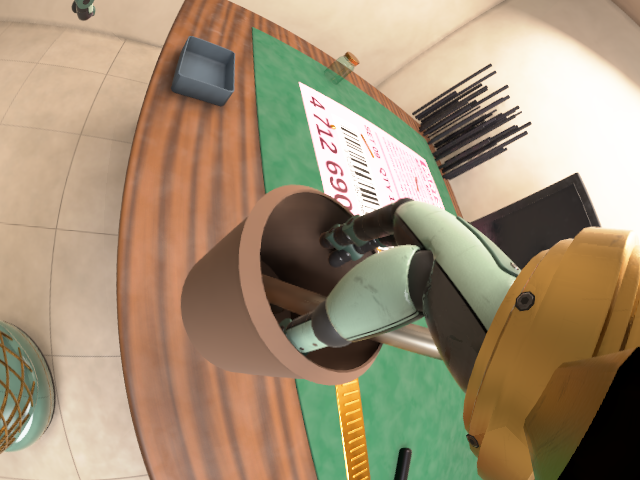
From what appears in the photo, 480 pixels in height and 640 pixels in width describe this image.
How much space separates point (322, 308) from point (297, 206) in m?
0.086

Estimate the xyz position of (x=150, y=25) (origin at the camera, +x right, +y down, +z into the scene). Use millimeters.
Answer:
(-1020, -1291, 1073)

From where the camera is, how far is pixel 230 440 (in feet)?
0.895

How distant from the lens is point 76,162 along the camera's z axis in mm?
786

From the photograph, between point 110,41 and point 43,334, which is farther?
point 110,41

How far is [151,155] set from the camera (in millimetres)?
342

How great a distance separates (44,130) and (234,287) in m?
1.371

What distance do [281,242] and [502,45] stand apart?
205.9 cm

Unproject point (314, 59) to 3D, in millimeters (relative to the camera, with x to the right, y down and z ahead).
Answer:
(-20, -659, 857)

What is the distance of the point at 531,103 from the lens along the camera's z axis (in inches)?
44.66

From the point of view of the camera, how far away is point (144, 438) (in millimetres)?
207

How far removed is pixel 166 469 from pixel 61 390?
0.764 meters

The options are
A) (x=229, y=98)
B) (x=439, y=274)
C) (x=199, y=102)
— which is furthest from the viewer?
(x=229, y=98)

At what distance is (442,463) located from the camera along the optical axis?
51.9cm

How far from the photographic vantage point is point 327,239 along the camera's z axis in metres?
0.171

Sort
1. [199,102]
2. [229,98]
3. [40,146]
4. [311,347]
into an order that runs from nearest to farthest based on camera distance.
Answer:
1. [311,347]
2. [199,102]
3. [229,98]
4. [40,146]

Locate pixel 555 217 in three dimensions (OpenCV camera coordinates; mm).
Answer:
(982, -94, 851)

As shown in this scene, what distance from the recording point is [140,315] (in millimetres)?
267

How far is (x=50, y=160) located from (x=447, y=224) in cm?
132.6

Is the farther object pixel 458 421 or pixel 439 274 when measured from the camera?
pixel 458 421

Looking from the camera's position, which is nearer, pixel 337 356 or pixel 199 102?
pixel 337 356

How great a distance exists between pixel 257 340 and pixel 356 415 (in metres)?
0.409

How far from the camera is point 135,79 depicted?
108.0 cm
